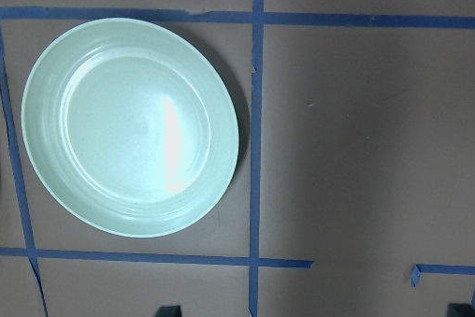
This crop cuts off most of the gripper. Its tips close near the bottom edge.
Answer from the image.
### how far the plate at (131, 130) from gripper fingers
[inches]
12.3

